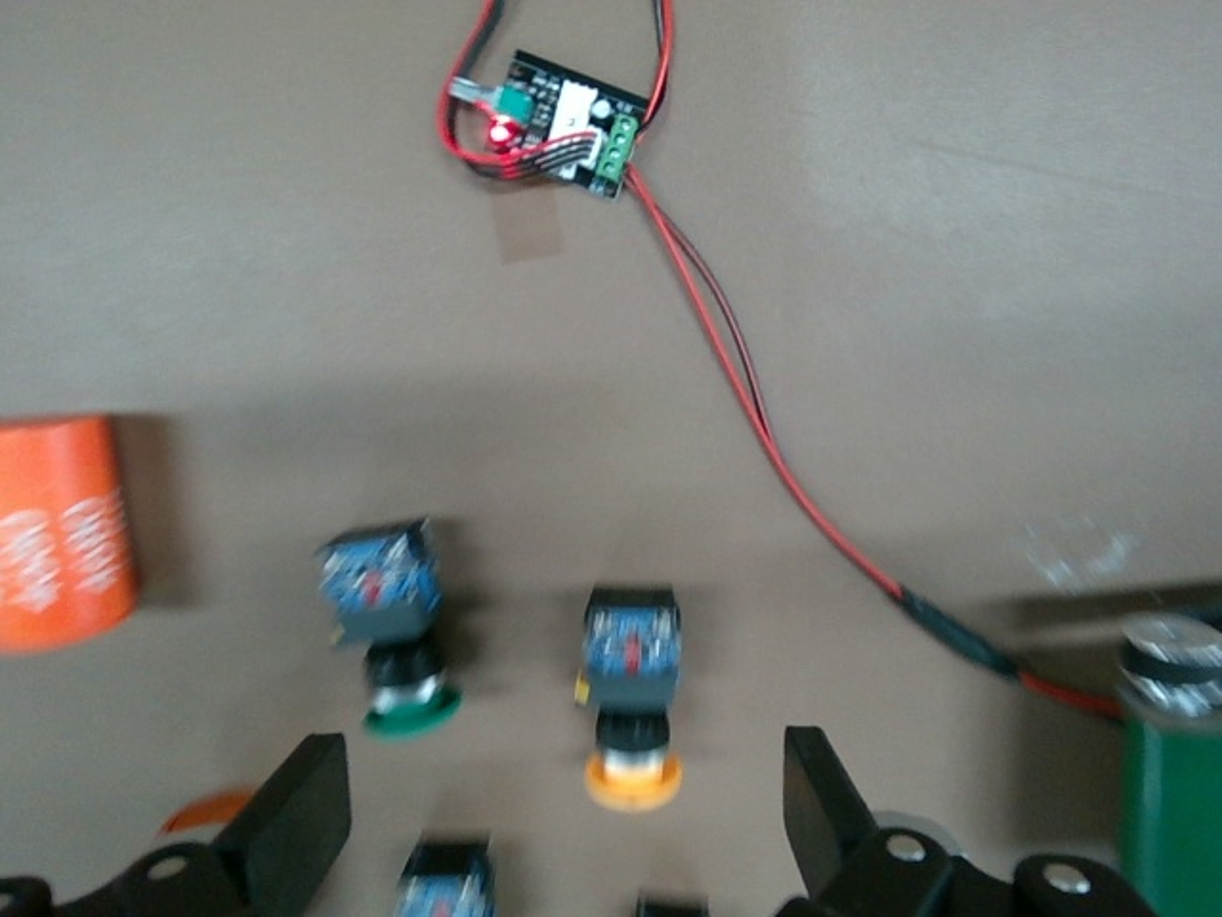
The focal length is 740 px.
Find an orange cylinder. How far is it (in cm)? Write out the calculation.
Position in the image: (65, 553)
Opposite edges: (68, 419), (68, 642)
Size in the image = 642 - 419 = 223 px
Actual size ≈ 8.2 cm
Depth = focal length * actual size / size in the image = 740 * 8.2 / 223 = 27.2 cm
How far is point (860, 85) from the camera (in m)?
0.26
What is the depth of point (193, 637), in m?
0.31
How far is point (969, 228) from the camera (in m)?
0.27
